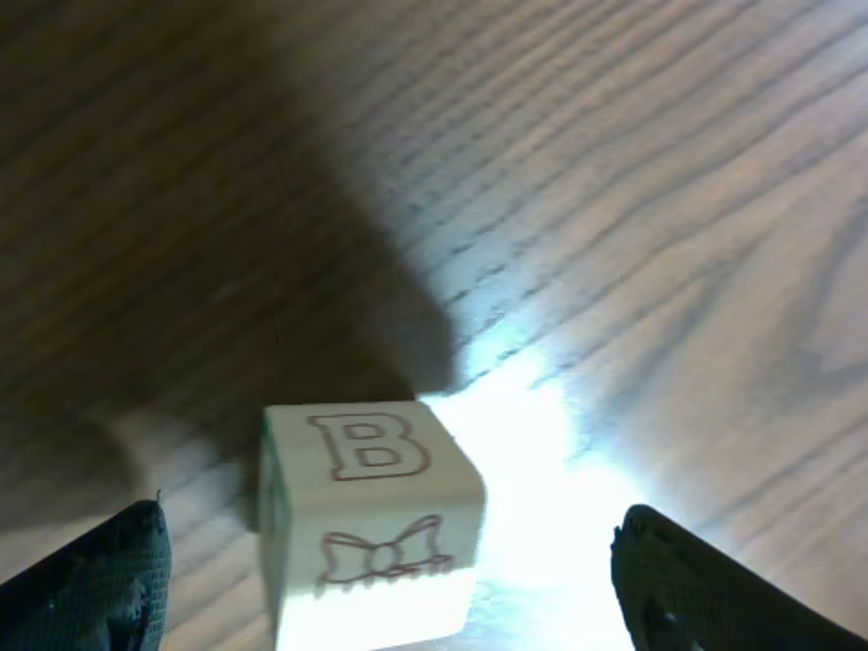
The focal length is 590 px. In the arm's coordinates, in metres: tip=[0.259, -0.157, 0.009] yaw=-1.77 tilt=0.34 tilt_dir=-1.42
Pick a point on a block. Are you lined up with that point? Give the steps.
Block: at (371, 480)
Where the gripper would land: (386, 534)
Gap right in the picture ≈ -0.004 m
Gap up in the picture ≈ 0.015 m
Picture right, in the arm's axes = (cos(yaw), sin(yaw)) = (cos(-1.77), sin(-1.77)) = (-0.198, -0.980)
Picture up, in the arm's axes = (-sin(yaw), cos(yaw)) = (0.980, -0.198)
Move = gap right × picture right + gap up × picture up = -0.004 × (-0.198, -0.980) + 0.015 × (0.980, -0.198) = (0.015, 0.001) m
Goal = tip + move = (0.259, -0.157) + (0.015, 0.001) = (0.274, -0.156) m
Distance to move = √(0.015² + 0.001²) = 0.015 m
Lined up (within 0.02 m)? 0.015 < 0.02, so yes
